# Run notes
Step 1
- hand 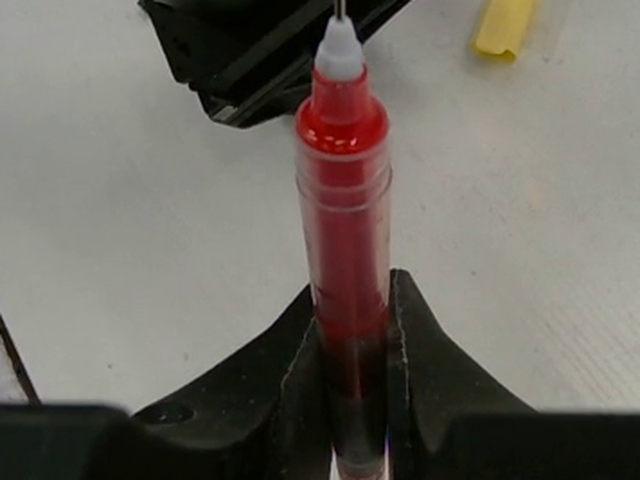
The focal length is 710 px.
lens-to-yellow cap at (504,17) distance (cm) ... 32.0
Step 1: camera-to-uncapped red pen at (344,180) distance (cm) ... 7.3
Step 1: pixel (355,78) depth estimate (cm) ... 6.6
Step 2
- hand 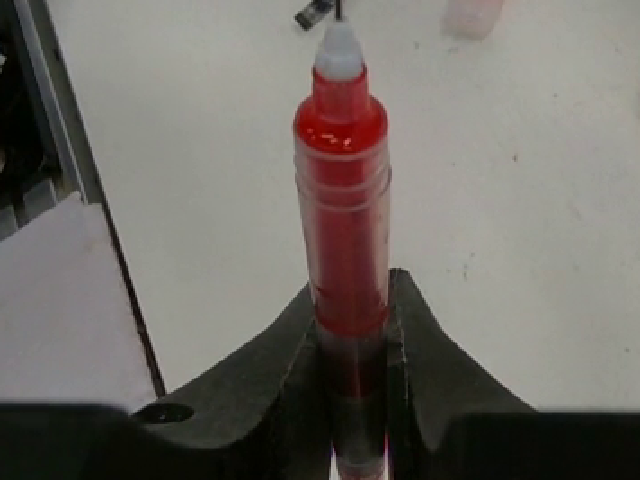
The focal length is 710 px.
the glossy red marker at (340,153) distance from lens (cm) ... 6.8
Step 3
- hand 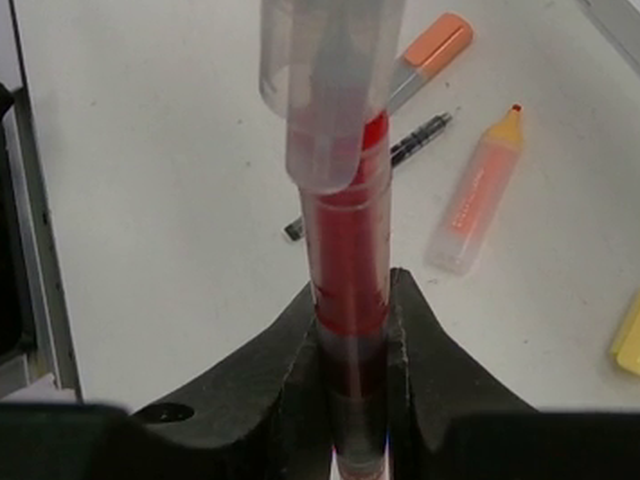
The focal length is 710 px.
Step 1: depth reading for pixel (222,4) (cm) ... 23.3
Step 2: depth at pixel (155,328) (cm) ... 36.8
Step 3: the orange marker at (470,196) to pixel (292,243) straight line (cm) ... 10.6
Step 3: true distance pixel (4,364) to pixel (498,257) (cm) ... 29.6
